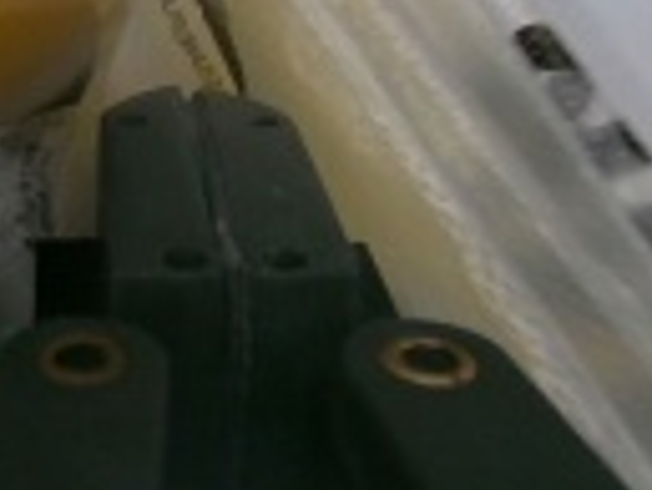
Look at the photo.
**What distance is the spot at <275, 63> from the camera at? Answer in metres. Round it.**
roughly 0.20 m

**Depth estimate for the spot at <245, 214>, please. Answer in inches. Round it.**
roughly 4 in

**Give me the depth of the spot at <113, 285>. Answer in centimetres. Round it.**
roughly 8 cm

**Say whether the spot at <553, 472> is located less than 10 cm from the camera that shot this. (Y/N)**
Y

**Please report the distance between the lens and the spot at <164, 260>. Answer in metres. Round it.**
roughly 0.08 m

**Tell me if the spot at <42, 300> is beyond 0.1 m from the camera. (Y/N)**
N

